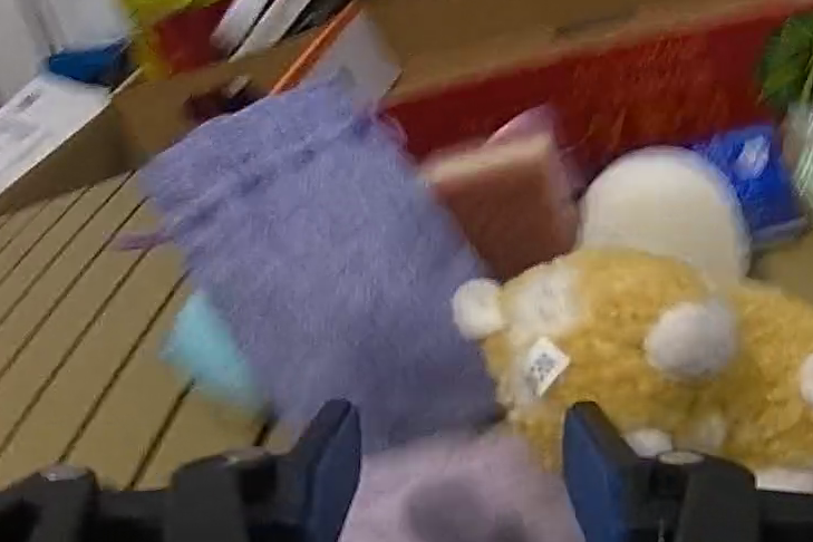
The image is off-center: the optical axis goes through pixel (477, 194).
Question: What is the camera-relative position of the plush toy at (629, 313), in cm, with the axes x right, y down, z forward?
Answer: (4.0, 2.1, 19.7)

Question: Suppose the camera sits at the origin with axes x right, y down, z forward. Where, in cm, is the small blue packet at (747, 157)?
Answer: (11.6, -2.8, 32.5)

